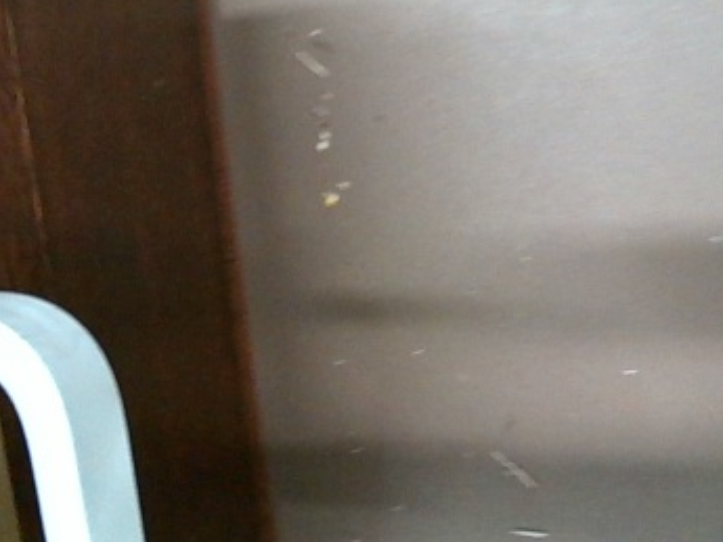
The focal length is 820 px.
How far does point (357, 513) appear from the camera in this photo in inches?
11.15

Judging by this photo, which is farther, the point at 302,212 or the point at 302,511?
the point at 302,511

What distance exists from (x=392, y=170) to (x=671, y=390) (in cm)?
10.7

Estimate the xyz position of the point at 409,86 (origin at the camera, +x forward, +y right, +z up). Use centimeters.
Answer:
(24.5, 1.5, 5.6)

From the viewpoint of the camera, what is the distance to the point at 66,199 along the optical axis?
0.656ft

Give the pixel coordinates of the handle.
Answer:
[82,492]

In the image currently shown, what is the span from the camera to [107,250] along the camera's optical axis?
0.215 meters

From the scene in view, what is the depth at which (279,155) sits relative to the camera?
10.43 inches

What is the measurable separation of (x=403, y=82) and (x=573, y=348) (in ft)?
0.314

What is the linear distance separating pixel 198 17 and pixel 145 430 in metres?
0.127

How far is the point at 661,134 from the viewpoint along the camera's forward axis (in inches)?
8.72

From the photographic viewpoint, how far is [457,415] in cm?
26.2

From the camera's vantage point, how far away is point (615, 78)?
0.223 m

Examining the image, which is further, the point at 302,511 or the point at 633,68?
the point at 302,511

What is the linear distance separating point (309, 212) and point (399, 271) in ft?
0.116

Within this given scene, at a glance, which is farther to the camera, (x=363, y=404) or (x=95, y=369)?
(x=363, y=404)

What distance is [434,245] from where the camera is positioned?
0.829 ft

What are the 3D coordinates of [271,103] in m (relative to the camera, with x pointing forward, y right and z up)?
(0.262, -0.028, 0.054)
